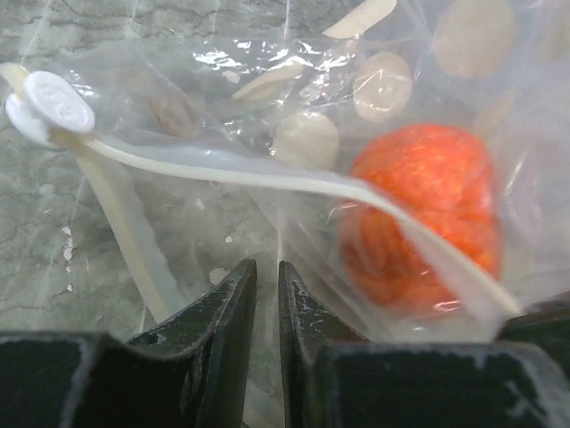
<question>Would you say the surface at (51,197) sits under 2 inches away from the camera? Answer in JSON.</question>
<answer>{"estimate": false}</answer>
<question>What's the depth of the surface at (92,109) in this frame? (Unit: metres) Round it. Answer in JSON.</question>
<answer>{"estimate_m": 0.14}</answer>
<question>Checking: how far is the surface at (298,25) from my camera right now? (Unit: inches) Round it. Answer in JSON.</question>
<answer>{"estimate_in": 9}</answer>
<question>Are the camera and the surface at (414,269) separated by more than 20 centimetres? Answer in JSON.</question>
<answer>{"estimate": false}</answer>
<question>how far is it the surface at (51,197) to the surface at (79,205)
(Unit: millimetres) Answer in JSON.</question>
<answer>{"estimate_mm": 9}</answer>
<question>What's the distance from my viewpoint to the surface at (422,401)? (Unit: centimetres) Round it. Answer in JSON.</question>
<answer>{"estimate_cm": 3}</answer>
